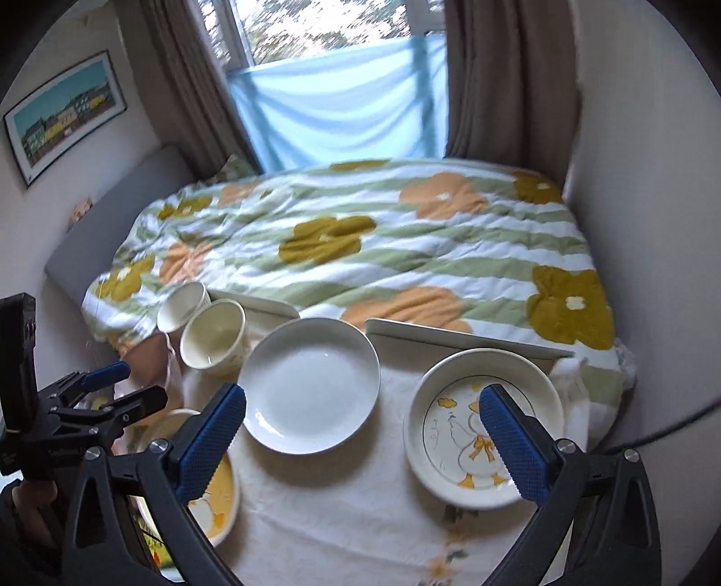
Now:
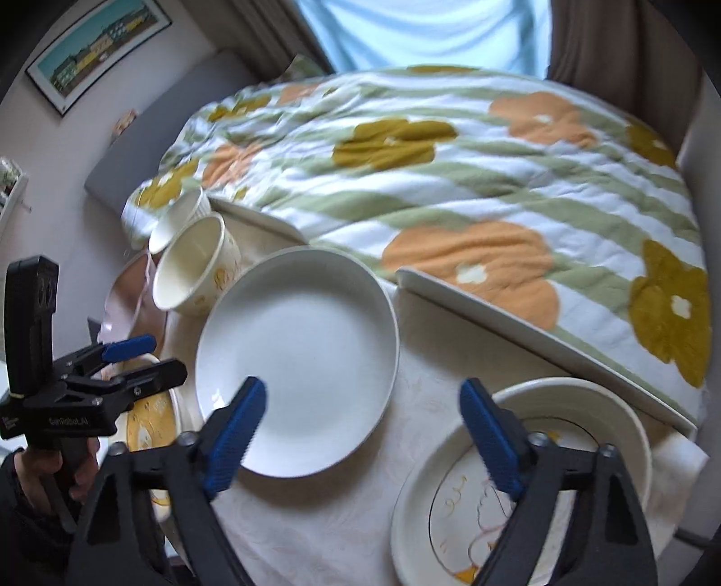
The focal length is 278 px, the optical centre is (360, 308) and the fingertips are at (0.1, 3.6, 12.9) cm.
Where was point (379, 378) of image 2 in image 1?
[369, 383]
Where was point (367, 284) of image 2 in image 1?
[350, 332]
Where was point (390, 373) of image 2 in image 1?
[377, 378]
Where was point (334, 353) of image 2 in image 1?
[337, 376]
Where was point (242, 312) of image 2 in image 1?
[266, 365]
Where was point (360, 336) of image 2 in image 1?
[351, 363]
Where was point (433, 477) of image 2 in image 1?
[417, 423]
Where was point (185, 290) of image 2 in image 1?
[204, 358]
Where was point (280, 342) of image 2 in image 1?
[297, 378]
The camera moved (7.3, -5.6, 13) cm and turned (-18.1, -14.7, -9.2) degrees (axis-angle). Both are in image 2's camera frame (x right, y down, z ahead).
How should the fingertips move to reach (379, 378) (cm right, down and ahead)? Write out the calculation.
In image 1: (369, 383)
Lens distortion: small
With the camera's turn undone = (369, 383) rotated by (18.1, 14.7, 9.2) degrees = (436, 301)
Shift in y = 301 - 378 = -77 px
Pixels from centre = 301 - 308 = -7 px
Depth = (focal length · move down - pixels from centre · move ahead) / shift = (278 · (-5.6) - (-7) · 13) / (-77) = (-1556.8 - (-91)) / (-77) = -1465.8 / (-77) = 19.0 cm
Right of the camera = (x - centre x) · depth / focal length = (379 - 360) · 19.0 / 278 = 1.3 cm
Down from the camera = (y - centre y) · depth / focal length = (378 - 308) · 19.0 / 278 = 4.8 cm
Offset = (right, down, depth) - fingertips = (1.3, 4.8, 19.0) - (0.1, 3.6, 12.9) = (1.2, 1.2, 6.1) cm
Between the fingers? no
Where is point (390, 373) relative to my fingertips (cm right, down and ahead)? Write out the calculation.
In image 1: (377, 378)
Lens distortion: small
With the camera's turn undone = (377, 378) rotated by (18.1, 14.7, 9.2) degrees = (445, 297)
Shift in y = 297 - 373 = -76 px
Pixels from centre = 297 - 308 = -11 px
Depth = (focal length · move down - pixels from centre · move ahead) / shift = (278 · (-5.6) - (-11) · 13) / (-76) = (-1556.8 - (-143)) / (-76) = -1413.8 / (-76) = 18.6 cm
Right of the camera ≈ 2.1 cm
Down from the camera ≈ 4.5 cm
Offset = (right, down, depth) - fingertips = (2.1, 4.5, 18.6) - (0.1, 3.6, 12.9) = (2.0, 0.9, 5.7) cm
Between the fingers? no
